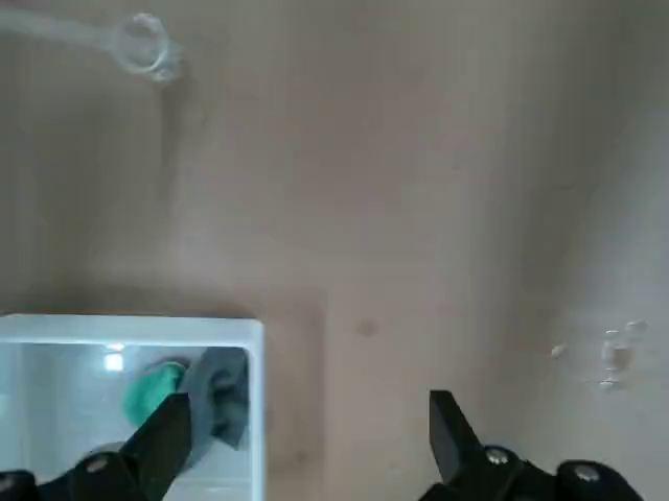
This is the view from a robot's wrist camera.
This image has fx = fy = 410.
Along the approach direction, how far must the gripper still advance to reach the green cloth at [147, 391]?
30.0 centimetres

The gripper needs to line up with the green cloth at [147, 391]; what side-to-side move does that take?
left: 21.3 centimetres

What's the depth to the grey cloth at [214, 381]?
45.7 centimetres

Which way is the grey cloth at [214, 381] from the fingertips, left or right, and how far?
left: 13.0 centimetres

